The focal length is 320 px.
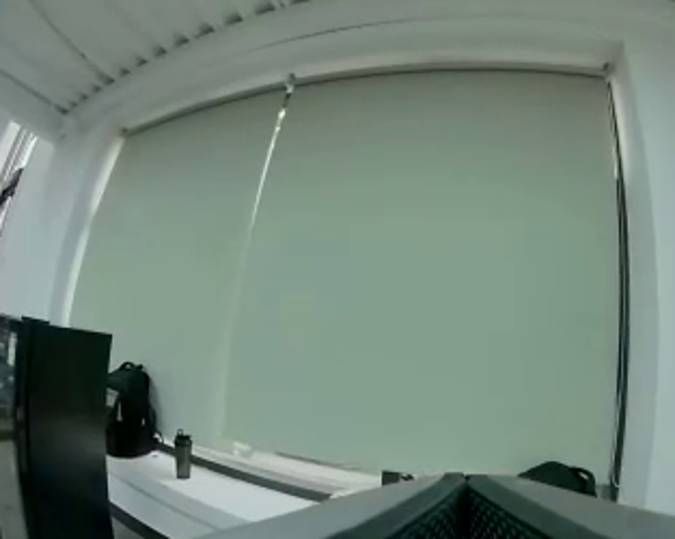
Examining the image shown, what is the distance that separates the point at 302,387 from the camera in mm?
1377

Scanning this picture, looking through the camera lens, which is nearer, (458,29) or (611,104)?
(611,104)

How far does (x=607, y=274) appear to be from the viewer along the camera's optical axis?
3.164 feet

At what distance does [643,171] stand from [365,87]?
4.626 ft

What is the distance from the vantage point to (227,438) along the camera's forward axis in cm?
149.0

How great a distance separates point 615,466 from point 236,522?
1.53 metres

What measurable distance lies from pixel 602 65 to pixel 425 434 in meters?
1.92

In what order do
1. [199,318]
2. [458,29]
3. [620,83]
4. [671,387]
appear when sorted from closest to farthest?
1. [671,387]
2. [620,83]
3. [458,29]
4. [199,318]

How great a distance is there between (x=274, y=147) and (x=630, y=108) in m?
1.73

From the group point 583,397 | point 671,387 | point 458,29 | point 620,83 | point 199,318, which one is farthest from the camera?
point 199,318

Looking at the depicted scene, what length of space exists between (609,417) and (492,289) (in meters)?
0.68

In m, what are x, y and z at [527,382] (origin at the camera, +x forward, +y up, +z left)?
(0.994, -0.411, -0.672)

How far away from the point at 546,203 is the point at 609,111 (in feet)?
2.08

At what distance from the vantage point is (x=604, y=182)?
1058 millimetres

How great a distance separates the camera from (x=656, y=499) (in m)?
0.51

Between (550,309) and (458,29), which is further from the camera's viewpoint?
(458,29)

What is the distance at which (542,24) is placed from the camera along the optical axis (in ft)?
3.83

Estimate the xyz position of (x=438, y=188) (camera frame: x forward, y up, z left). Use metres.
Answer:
(1.356, 0.358, -0.415)

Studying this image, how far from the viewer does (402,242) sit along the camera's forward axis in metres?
1.36

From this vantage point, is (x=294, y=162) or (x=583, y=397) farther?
(x=294, y=162)

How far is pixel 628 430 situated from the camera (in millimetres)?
746

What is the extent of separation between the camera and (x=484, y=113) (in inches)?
54.19

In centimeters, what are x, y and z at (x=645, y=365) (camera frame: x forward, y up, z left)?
(71.4, -29.8, -98.8)
